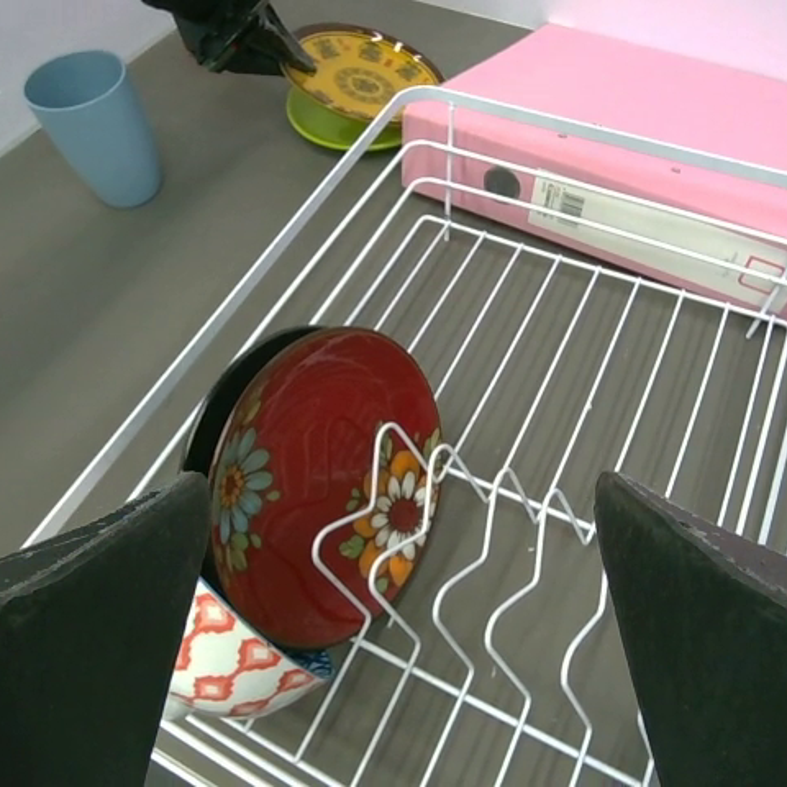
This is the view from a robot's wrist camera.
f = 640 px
How far is the fingertip position from the red plate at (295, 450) (centimetres)? Just the number.
16.2
distance left right from fingers to the bowl at (230, 673) (centimetres)? Just the number. Positive means right.
-6.7
What lateral offset do the fingertips have to make up to be aligned with the rack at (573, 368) (centimetres)? Just the number. Positive means right.
+11.0
How far ahead of the fingertips, along the approach axis, is the rack (centimetres)? Just the number.
21.7
